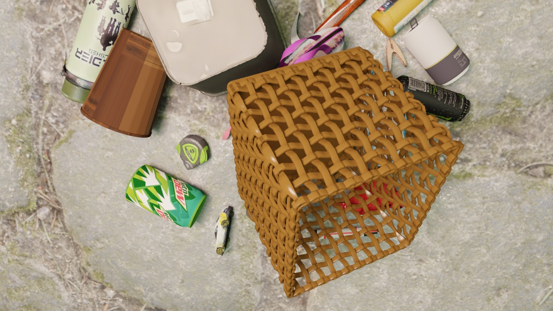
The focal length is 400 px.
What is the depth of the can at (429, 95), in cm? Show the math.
Edges: (396, 78), (470, 104)
Physical size ≈ 13.9 cm
Size in the image = √((470 - 396)² + (104 - 78)²) = 78 px
Distance = focal length × physical size / size in the image = 400 × 13.9 / 78 = 71.3 cm
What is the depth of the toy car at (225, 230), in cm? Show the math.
Edges: (228, 206), (219, 254)
Physical size ≈ 10.4 cm
Size in the image = √((228 - 219)² + (254 - 206)²) = 49 px
Distance = focal length × physical size / size in the image = 400 × 10.4 / 49 = 84.9 cm
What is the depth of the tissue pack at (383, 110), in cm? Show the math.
Edges: (371, 70), (394, 162)
Physical size ≈ 16.9 cm
Size in the image = √((394 - 371)² + (162 - 70)²) = 95 px
Distance = focal length × physical size / size in the image = 400 × 16.9 / 95 = 71.2 cm
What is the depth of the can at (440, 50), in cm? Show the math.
Edges: (412, 18), (460, 77)
Physical size ≈ 13.2 cm
Size in the image = √((460 - 412)² + (77 - 18)²) = 76 px
Distance = focal length × physical size / size in the image = 400 × 13.2 / 76 = 69.5 cm
